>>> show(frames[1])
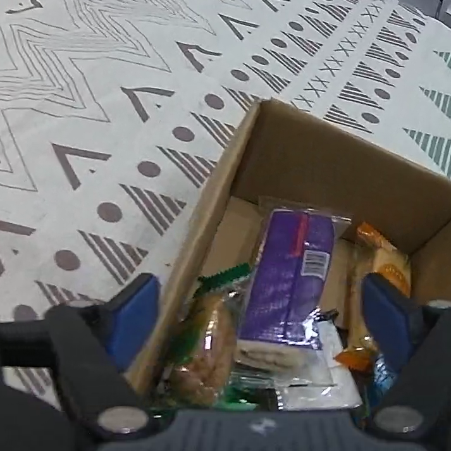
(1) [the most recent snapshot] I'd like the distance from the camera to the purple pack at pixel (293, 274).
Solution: I'd say 26.2 cm.
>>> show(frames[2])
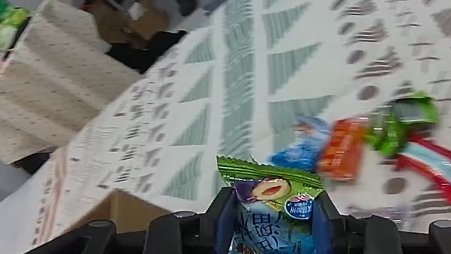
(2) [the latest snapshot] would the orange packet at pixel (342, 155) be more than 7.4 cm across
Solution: no
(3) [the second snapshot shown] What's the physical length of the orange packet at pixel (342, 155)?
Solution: 5.1 cm.
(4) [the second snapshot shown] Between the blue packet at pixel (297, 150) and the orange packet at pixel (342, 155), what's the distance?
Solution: They're about 4.0 cm apart.
